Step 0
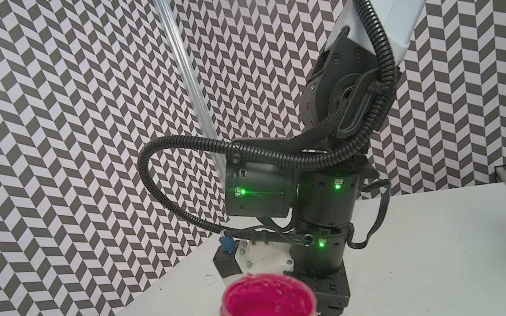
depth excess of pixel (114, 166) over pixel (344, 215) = 36.8 cm
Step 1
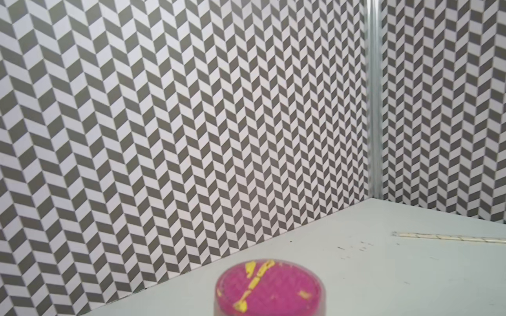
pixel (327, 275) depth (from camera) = 44.4 cm
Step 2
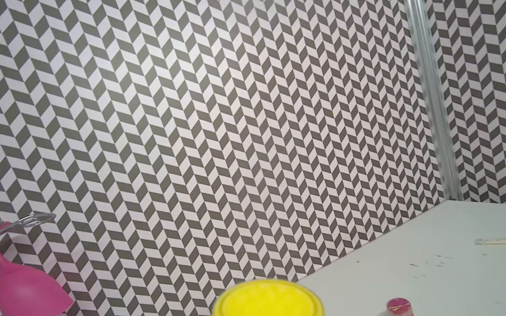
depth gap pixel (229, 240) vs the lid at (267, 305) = 50.5 cm
